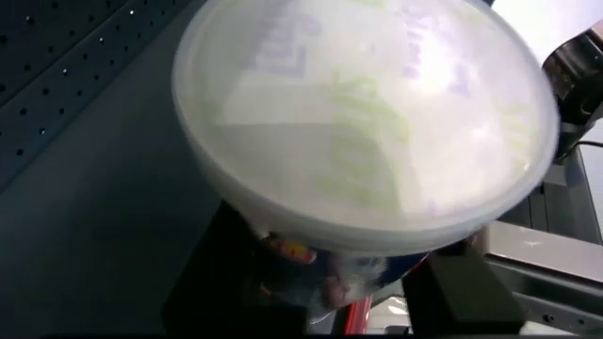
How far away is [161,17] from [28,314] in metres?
0.335

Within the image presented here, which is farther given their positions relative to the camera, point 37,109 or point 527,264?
point 527,264

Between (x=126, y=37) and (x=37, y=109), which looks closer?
(x=37, y=109)

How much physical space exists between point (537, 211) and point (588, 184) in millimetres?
95

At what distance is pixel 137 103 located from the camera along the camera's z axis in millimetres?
304

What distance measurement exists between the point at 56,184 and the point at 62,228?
43mm

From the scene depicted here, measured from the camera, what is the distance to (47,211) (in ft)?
0.782

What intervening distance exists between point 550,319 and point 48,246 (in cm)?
52.3

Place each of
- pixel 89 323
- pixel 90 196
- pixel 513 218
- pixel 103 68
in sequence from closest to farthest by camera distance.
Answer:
pixel 89 323 → pixel 90 196 → pixel 103 68 → pixel 513 218

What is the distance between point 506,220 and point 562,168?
0.130 meters

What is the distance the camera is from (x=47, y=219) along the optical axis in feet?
0.770

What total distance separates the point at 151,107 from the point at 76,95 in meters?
0.067

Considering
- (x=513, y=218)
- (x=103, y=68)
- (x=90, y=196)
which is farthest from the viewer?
(x=513, y=218)

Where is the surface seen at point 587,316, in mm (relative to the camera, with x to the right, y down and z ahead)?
(330, 162, 357)

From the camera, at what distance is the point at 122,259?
8.89 inches

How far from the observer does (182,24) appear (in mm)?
380

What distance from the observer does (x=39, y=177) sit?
0.828ft

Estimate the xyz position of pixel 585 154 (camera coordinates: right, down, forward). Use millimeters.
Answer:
(423, -33, 457)

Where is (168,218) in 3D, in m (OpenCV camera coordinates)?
(-0.106, 0.034, 0.244)

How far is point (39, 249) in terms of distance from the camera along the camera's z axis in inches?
8.79

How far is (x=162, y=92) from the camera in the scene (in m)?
0.315

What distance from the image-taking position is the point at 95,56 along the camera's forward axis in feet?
0.981
